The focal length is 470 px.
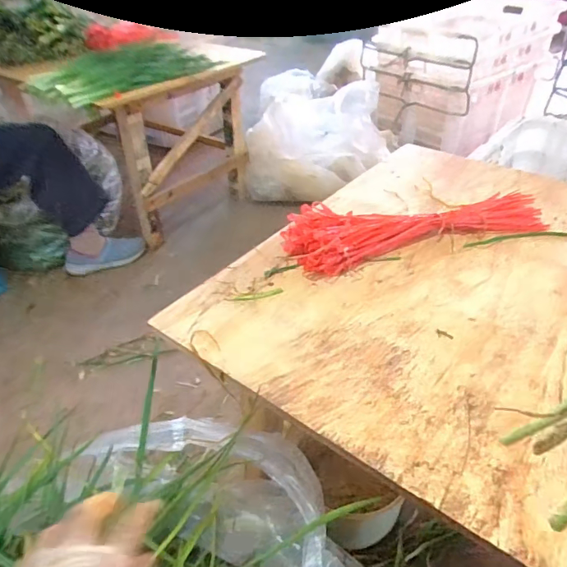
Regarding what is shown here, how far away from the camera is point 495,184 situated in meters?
0.727

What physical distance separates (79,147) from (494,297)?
1244mm

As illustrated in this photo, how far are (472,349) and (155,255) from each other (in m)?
1.183

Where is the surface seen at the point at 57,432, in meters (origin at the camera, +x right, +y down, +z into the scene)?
(-0.242, 0.159, 0.502)

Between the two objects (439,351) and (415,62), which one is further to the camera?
(415,62)

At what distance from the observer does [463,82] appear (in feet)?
5.197

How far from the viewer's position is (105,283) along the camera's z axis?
4.596 ft

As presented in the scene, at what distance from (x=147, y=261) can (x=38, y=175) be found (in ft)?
1.251

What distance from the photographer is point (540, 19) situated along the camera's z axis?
1710 mm

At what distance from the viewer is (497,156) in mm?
1053

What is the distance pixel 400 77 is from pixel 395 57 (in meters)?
0.073

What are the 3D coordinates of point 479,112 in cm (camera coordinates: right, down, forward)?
(71.3, -62.1, 171.1)

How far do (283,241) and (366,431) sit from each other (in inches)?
11.28

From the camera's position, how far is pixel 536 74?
1.855 m

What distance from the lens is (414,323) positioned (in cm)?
49.3

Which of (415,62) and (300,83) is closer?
(415,62)

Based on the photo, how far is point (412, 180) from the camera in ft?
2.457

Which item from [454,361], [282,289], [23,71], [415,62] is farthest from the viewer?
[415,62]

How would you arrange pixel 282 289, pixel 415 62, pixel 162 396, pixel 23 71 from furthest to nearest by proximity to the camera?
pixel 415 62, pixel 23 71, pixel 162 396, pixel 282 289

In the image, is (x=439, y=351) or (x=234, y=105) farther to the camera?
(x=234, y=105)

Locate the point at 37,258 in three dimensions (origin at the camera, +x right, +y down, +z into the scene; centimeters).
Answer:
(-77.3, -7.9, 147.6)

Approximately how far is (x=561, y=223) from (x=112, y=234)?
4.336 ft

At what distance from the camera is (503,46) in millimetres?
1636
